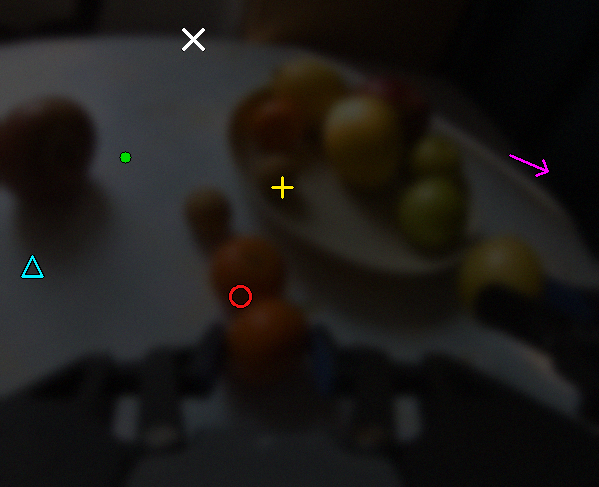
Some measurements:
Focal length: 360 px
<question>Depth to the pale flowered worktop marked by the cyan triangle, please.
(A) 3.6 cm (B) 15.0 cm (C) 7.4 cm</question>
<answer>B</answer>
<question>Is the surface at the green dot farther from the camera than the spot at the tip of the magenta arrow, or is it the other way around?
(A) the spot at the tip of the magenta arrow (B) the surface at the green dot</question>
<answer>A</answer>
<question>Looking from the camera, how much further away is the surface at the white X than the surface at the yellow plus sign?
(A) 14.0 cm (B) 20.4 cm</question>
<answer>A</answer>
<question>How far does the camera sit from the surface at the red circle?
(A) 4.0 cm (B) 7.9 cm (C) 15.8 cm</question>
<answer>C</answer>
